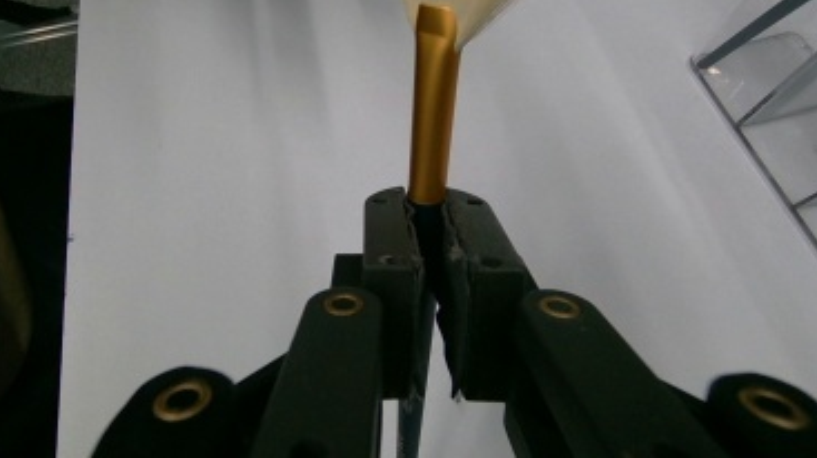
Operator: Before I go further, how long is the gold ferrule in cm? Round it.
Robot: It's about 4 cm long.
